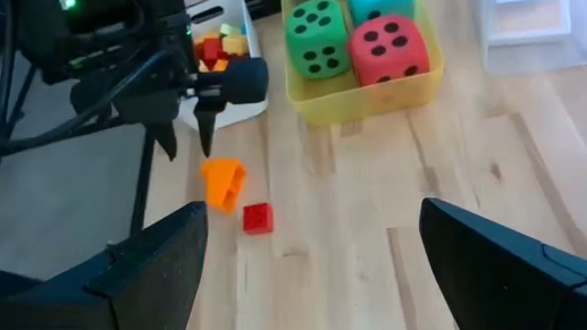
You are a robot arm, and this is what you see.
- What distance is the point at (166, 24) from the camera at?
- Approximately 30.4 cm.
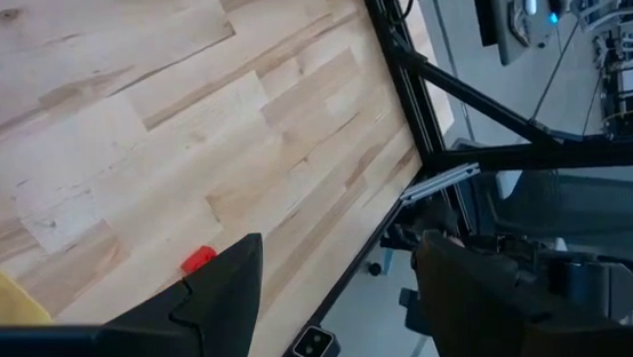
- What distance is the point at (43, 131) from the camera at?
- Approximately 29.2 cm.
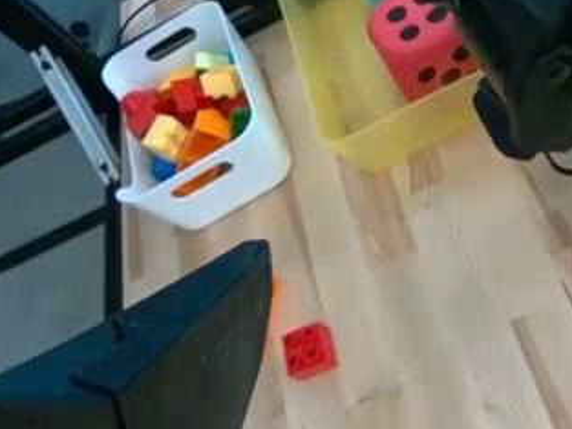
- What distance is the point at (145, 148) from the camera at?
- Approximately 60.6 cm.
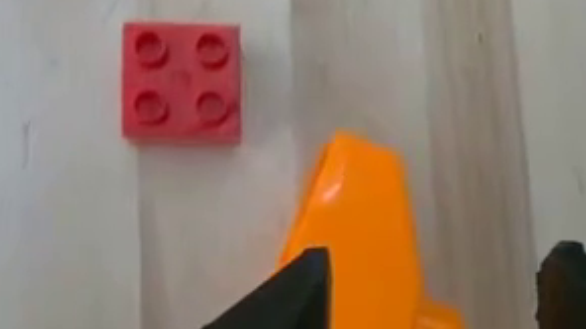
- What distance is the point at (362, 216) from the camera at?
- Approximately 17.2 cm.
